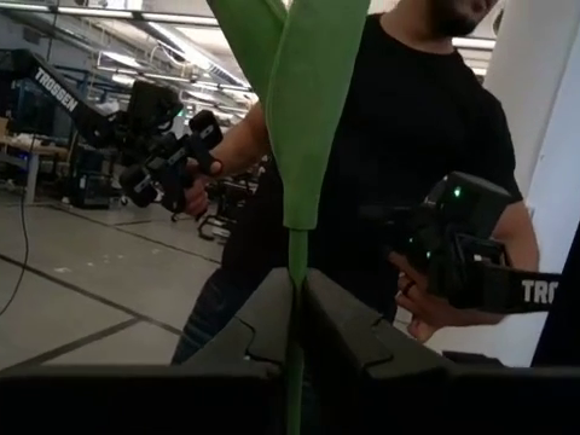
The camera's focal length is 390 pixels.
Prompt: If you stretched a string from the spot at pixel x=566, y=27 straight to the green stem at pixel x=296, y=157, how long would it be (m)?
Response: The estimated distance from the green stem at pixel x=296, y=157 to the spot at pixel x=566, y=27 is 2.80 m.

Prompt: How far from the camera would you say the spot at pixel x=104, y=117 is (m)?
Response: Along the camera's viewing axis, the spot at pixel x=104, y=117 is 0.65 m out.

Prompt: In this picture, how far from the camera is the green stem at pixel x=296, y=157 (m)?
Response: From the look of it, the green stem at pixel x=296, y=157 is 0.10 m from the camera.

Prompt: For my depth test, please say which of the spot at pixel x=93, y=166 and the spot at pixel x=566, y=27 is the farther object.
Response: Of the spot at pixel x=93, y=166 and the spot at pixel x=566, y=27, the more distant from the viewpoint is the spot at pixel x=93, y=166.

